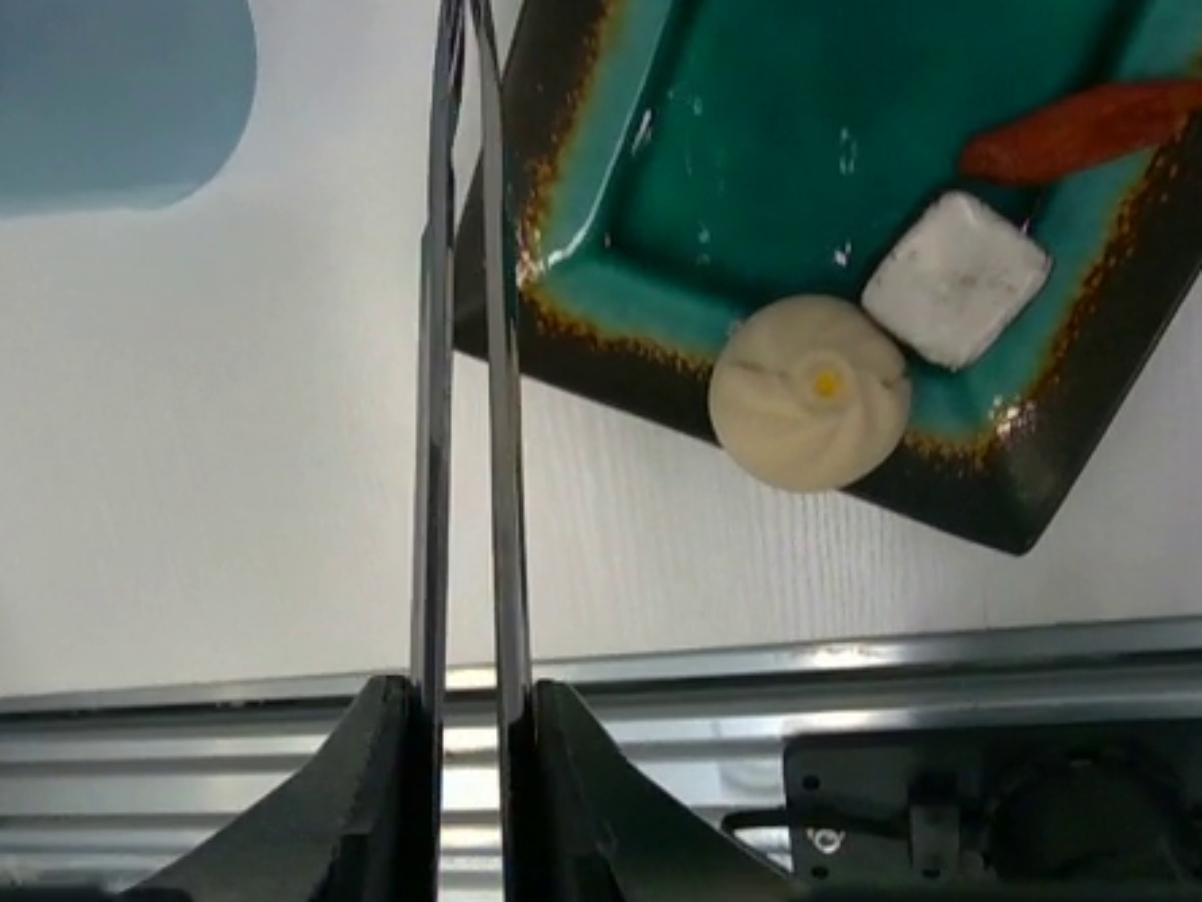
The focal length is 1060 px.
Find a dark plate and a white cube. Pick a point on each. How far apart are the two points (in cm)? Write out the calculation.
Dark plate: at (749, 90), depth ≈ 31.7 cm
White cube: at (965, 271), depth ≈ 29.7 cm
Gap across the image ≈ 8.2 cm
Depth gap = 31.7 − 29.7 = 2.0 cm
Total distance = √(gap across the image² + depth gap²) = √(8.2² + 2.0²) = 8.4 cm
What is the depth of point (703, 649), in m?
0.397
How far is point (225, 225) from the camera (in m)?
0.387
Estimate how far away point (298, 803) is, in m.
0.098
